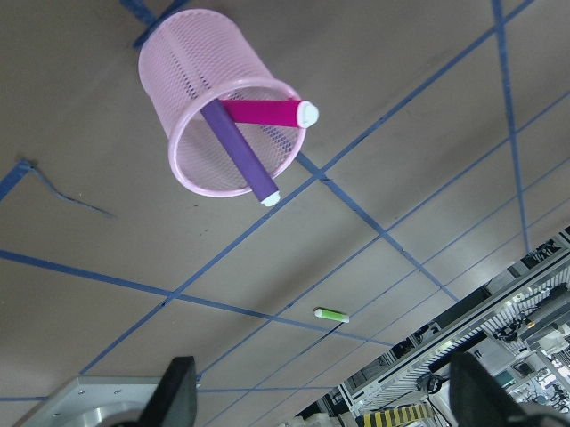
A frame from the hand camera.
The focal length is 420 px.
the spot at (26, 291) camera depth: 40.7 cm
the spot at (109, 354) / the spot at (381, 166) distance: 44.2 cm
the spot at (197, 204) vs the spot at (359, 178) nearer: the spot at (197, 204)
